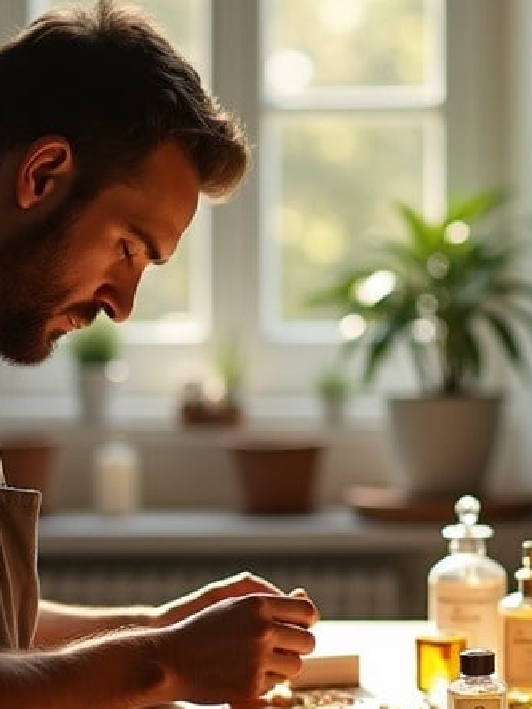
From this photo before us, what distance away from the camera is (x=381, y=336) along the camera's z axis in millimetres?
3962

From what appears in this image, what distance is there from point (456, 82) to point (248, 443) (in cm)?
106

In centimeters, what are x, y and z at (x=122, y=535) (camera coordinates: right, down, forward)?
(-29, 37, 386)

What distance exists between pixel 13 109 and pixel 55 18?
14 centimetres

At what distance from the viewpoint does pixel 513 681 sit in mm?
2197

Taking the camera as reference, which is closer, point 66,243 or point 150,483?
point 66,243

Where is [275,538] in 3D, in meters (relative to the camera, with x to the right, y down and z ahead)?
(0.02, 0.38, 3.88)

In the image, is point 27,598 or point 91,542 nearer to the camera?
point 27,598

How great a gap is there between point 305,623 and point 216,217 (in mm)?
2647

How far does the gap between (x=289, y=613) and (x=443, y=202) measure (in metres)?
2.72

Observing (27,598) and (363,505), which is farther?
(363,505)

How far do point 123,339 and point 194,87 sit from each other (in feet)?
8.33

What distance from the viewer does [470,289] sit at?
4.08 metres

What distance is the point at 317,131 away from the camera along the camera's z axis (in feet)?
14.9

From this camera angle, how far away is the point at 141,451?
439 centimetres

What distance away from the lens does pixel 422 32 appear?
4.55 meters

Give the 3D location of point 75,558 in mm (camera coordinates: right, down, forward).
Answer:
(-408, 437, 4047)

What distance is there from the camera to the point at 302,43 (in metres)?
4.54

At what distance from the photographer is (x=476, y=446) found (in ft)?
13.2

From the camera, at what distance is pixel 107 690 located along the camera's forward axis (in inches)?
68.4

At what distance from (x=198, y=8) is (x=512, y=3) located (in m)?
0.75
